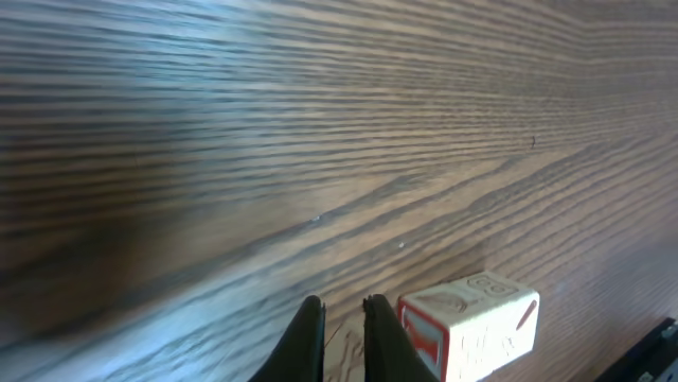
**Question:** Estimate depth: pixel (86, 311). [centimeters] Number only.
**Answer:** 9.2

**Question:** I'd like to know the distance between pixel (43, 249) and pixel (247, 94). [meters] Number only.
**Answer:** 0.066

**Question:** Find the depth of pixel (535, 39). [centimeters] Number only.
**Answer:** 17.2

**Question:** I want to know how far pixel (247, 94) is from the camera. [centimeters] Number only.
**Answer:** 10.4

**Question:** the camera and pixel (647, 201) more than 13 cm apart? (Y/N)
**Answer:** Y

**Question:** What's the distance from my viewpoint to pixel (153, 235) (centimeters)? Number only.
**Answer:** 9.7

